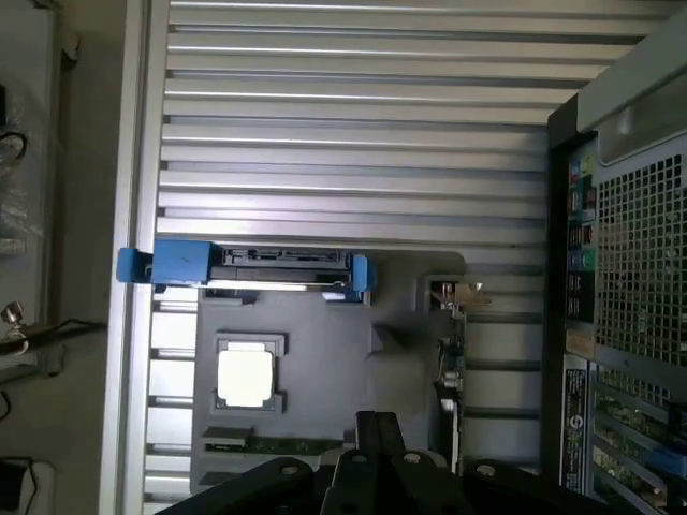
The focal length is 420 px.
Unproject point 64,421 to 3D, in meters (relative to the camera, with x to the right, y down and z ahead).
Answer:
(-0.787, 0.450, 1.184)

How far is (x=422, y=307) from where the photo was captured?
1.031ft

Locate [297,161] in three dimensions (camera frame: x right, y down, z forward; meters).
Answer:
(-0.038, -0.086, 0.359)

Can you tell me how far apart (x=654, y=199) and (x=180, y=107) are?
1.164 ft

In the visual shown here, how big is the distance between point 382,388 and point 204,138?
0.879 feet

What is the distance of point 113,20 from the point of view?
1.235m

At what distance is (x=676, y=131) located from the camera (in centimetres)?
22.4

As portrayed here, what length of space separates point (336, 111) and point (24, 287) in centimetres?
110.8

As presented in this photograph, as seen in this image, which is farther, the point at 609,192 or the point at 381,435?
the point at 609,192

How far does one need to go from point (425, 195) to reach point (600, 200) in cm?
12.8

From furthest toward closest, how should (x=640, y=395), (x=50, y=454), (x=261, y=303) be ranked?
(x=50, y=454)
(x=261, y=303)
(x=640, y=395)

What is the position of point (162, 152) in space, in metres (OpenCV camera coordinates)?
(-0.155, -0.094, 0.361)

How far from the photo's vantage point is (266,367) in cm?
32.9

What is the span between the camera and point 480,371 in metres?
0.350

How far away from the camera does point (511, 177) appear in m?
0.356

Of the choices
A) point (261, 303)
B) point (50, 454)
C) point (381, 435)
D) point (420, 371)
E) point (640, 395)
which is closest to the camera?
point (381, 435)

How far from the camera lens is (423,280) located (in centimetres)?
32.1

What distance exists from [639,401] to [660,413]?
1.22 inches

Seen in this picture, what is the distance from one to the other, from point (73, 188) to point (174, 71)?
1.055m

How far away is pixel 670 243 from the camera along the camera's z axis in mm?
227

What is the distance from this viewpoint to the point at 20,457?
1186mm

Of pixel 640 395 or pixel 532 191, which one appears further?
pixel 532 191

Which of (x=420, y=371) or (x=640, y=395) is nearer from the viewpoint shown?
(x=420, y=371)
